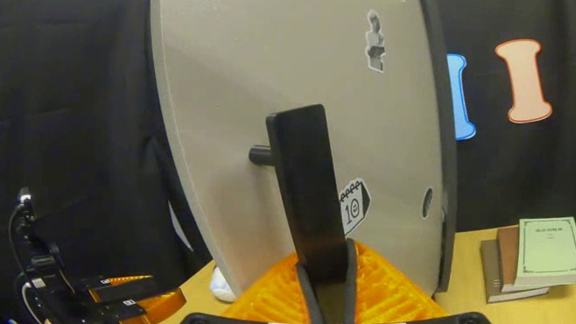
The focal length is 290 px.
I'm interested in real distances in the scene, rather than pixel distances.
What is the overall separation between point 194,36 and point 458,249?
926 mm

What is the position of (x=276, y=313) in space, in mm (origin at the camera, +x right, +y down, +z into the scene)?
(-7, 64, 89)

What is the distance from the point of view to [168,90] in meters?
0.098

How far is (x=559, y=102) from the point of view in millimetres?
554

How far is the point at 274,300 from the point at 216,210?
48mm

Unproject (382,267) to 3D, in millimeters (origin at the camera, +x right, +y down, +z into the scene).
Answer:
(41, 56, 115)

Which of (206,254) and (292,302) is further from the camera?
(206,254)

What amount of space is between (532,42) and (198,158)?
0.999 m

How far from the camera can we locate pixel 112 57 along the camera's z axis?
91.4 centimetres

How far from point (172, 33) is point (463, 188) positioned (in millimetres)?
953

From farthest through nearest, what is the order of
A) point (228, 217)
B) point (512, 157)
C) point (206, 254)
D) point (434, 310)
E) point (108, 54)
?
point (206, 254)
point (108, 54)
point (512, 157)
point (228, 217)
point (434, 310)

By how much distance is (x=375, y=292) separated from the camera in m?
0.097

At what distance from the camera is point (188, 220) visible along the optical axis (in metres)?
1.177

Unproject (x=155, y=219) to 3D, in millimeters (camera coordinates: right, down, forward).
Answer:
(-570, 287, 1080)

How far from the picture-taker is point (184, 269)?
1.153 m

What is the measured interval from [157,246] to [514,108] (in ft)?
4.806

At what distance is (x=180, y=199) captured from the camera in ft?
3.763

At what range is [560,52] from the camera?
0.500 meters

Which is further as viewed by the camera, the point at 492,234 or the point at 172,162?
the point at 172,162

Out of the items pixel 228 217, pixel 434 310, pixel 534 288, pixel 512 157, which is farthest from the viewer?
pixel 512 157

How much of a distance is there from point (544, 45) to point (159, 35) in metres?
1.023

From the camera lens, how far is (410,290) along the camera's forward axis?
0.094 m
